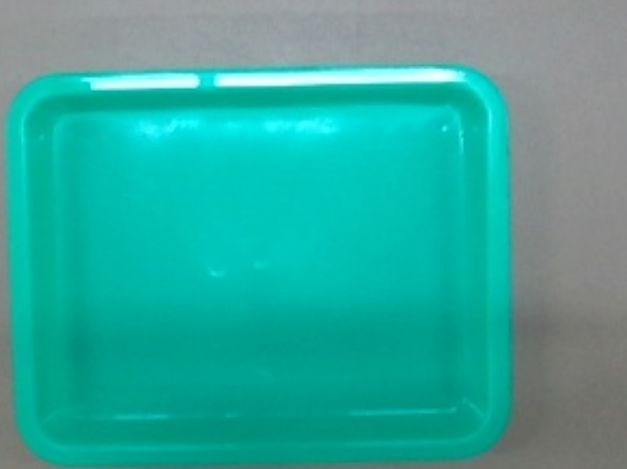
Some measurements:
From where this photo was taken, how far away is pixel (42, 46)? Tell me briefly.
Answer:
Somewhere near 0.566 metres.
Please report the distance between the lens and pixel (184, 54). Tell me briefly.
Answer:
About 0.569 metres.
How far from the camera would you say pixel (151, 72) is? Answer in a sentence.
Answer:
I'd estimate 0.546 metres.
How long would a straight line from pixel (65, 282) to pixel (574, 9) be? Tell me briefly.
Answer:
Around 0.401 metres, point to point.
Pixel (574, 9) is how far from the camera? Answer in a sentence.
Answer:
It's roughly 0.574 metres from the lens.
